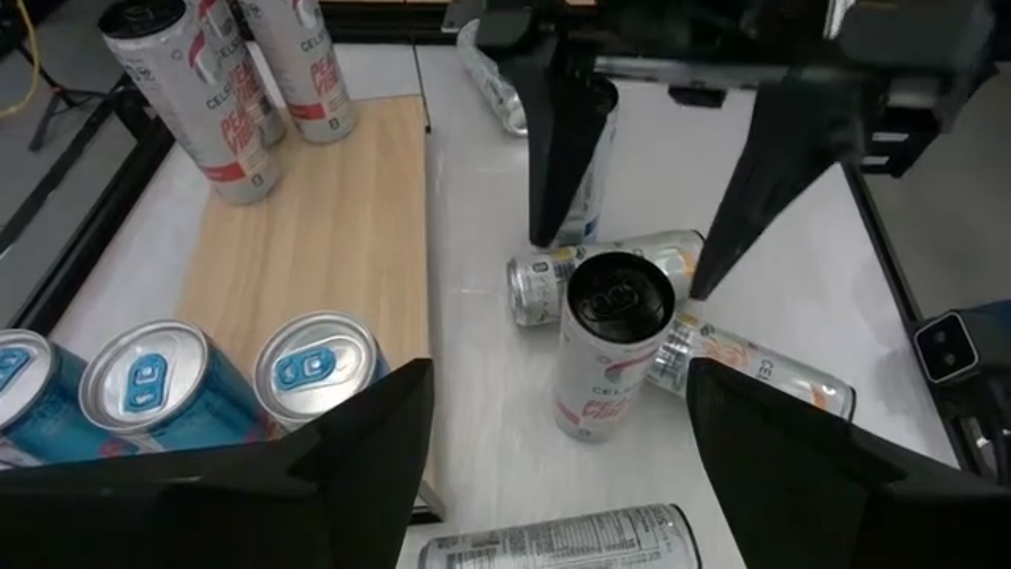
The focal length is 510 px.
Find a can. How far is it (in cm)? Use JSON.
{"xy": [155, 38], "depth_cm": 31.8}
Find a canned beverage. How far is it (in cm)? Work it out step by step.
Pixel: (620, 293)
Endpoints: (561, 329), (649, 363)
Apparent size = √((649 − 561)² + (363 − 329)²) = 94 px
Real size ≈ 4.8 cm
Depth = focal length × real size ÷ apparent size = 510 × 4.8 ÷ 94 = 26.0 cm
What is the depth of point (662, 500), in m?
0.348
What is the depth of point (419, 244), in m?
0.418
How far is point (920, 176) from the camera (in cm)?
158.3
